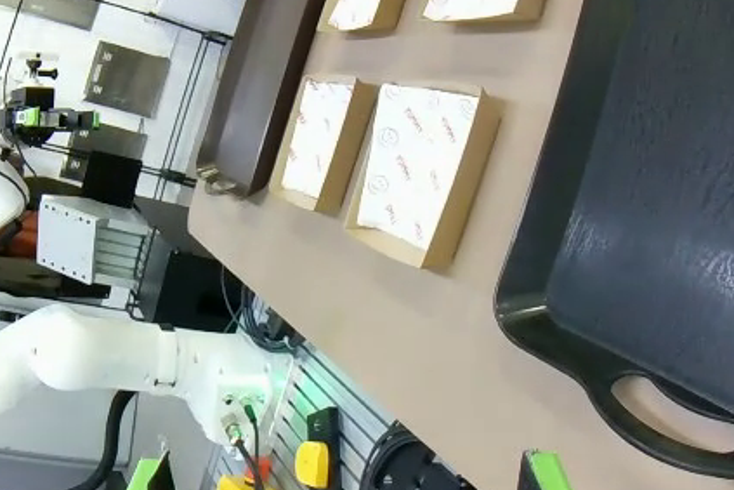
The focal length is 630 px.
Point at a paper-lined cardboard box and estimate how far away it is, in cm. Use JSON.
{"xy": [334, 106], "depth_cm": 65.4}
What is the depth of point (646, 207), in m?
0.33
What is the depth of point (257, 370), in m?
1.00
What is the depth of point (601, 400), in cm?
31.0
